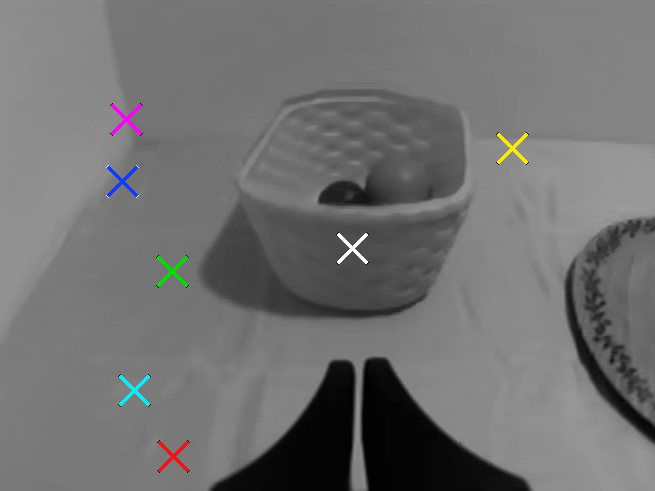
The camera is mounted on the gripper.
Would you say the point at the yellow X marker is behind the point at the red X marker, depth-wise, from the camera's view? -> yes
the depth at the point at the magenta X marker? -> About 28.0 inches.
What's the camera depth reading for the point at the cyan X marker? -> 15.1 inches from the camera.
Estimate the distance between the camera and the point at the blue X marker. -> It's 26.2 inches away.
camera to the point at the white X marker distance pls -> Somewhere near 15.0 inches.
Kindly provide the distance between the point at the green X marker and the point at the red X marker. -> Around 8.6 inches.
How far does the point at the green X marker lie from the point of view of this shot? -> Around 19.9 inches.
